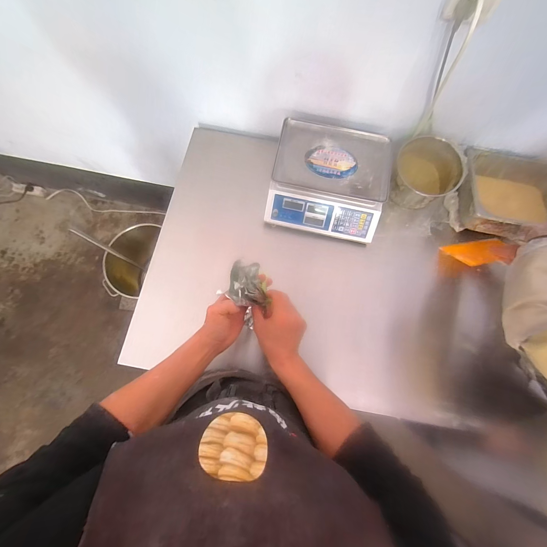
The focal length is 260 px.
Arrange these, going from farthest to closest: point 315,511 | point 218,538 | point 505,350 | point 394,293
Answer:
point 394,293, point 505,350, point 315,511, point 218,538

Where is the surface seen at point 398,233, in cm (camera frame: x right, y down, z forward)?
(43.3, -13.7, 89.9)

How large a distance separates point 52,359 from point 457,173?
2.098 meters

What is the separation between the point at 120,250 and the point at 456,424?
4.710ft

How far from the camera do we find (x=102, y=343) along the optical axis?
5.104 feet

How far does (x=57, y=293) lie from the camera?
64.96 inches

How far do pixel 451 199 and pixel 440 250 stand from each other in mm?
182

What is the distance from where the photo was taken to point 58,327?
1.557 m

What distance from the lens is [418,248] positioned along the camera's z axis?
34.82 inches

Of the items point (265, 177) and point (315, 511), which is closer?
point (315, 511)

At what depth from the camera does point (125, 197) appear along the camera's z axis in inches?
70.85

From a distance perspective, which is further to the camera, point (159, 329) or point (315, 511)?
point (159, 329)

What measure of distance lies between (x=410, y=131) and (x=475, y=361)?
748 millimetres

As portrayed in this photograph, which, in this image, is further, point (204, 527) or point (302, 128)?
point (302, 128)

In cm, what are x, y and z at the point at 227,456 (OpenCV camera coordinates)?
(-5.3, 21.0, 30.0)

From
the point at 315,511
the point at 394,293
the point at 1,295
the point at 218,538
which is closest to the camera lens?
the point at 218,538

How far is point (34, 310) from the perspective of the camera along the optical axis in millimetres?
1621

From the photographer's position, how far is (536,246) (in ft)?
2.071

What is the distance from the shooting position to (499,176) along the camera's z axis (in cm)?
87.2

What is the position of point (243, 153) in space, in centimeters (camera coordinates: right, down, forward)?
(-8.5, -33.8, 73.5)

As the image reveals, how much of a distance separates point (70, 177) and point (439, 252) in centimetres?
211.1

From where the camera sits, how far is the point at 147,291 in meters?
0.762

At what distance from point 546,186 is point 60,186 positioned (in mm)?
2563
